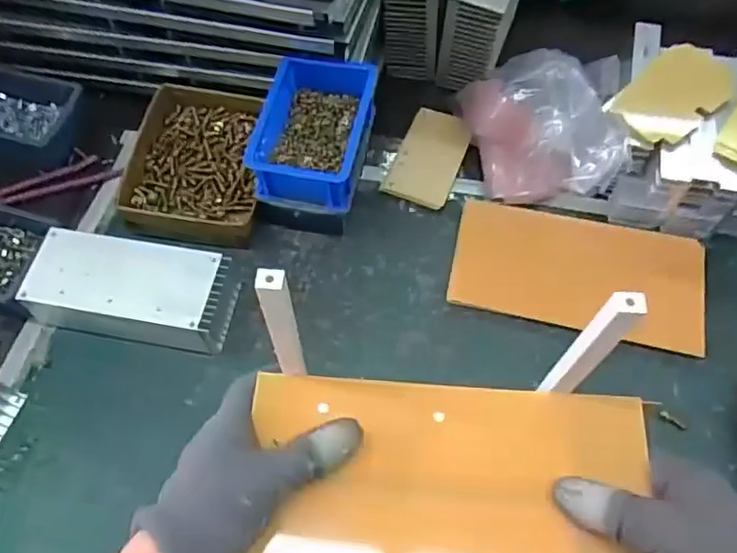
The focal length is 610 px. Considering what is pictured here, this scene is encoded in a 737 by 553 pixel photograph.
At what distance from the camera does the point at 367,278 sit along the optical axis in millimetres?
606

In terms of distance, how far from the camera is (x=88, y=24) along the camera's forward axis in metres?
0.686

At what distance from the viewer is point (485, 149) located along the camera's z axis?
2.176 ft

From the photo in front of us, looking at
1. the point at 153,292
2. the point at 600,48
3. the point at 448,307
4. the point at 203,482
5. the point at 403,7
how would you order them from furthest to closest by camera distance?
1. the point at 600,48
2. the point at 403,7
3. the point at 448,307
4. the point at 153,292
5. the point at 203,482

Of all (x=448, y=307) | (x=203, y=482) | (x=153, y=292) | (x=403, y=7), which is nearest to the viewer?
(x=203, y=482)

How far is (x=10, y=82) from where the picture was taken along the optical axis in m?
0.726

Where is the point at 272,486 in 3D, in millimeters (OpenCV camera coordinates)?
(-50, 108, 310)

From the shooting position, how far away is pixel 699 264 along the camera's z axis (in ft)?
1.958

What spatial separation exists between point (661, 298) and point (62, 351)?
57.5cm

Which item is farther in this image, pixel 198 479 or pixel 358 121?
pixel 358 121

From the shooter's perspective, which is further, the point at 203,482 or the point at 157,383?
the point at 157,383

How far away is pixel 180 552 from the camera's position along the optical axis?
286mm

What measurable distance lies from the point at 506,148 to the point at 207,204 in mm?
321

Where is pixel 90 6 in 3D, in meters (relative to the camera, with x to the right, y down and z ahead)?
(-0.315, -0.305, 0.670)

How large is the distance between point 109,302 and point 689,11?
81.1cm

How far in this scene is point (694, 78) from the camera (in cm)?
61.4

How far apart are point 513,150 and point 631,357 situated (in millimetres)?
238

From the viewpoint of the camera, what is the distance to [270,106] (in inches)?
23.27

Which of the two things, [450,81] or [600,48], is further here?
[600,48]

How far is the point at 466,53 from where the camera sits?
680 millimetres

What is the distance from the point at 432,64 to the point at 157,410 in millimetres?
482

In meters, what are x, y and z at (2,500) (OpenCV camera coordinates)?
(-0.306, 0.187, 0.491)

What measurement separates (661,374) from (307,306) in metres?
0.333
